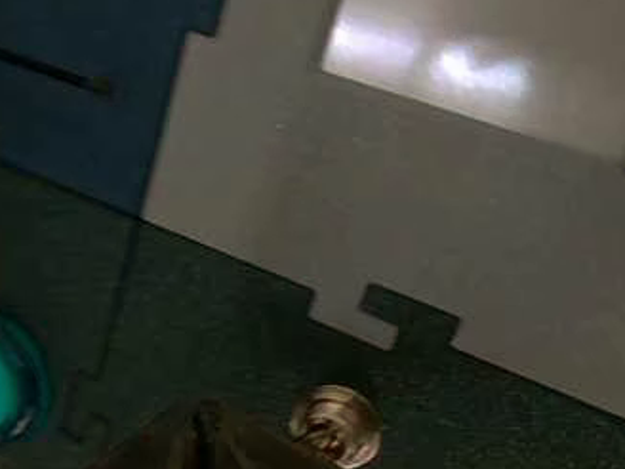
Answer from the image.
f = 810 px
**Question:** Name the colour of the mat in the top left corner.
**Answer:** The mat in the top left corner is blue.

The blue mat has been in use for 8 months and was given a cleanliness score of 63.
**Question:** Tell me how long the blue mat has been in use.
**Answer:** 8 months

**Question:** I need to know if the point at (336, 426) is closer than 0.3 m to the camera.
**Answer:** yes

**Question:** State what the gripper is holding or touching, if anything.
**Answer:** It isn't clear from this view whether the gripper is holding or touching anything.

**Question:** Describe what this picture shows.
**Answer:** Interlocking floor mats in different colours are seen from above, with a glossy pale rectangular surface at the upper right, a rounded teal object at the left edge and a shiny coppery object near the bottom.

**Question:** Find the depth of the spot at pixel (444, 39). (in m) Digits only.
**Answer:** 0.142

